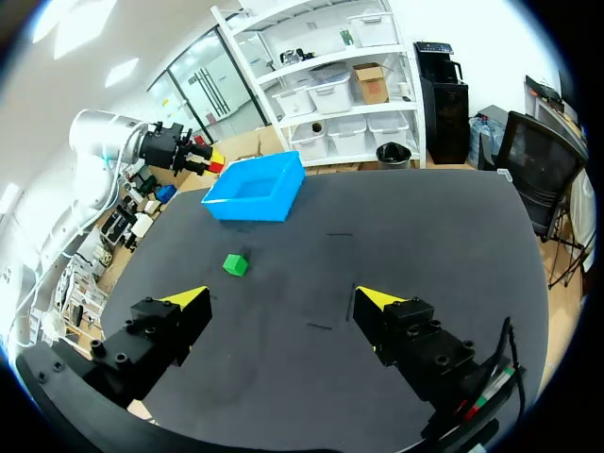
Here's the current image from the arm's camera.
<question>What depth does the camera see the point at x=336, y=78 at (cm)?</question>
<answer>about 106 centimetres</answer>
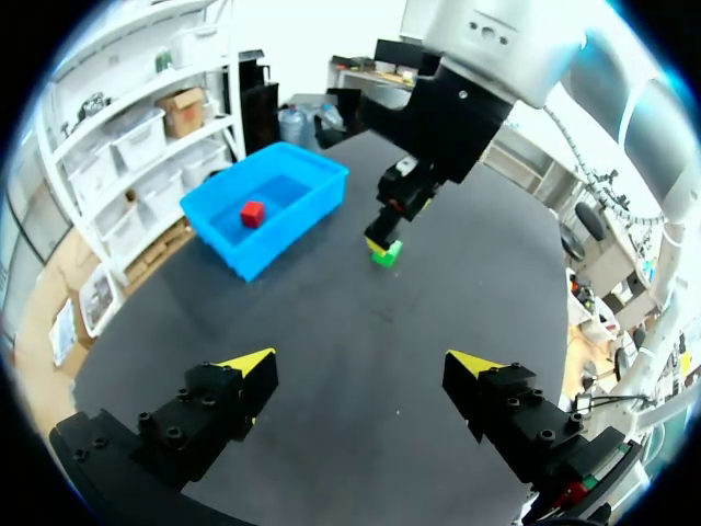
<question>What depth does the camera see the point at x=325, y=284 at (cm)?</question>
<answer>about 30 centimetres</answer>
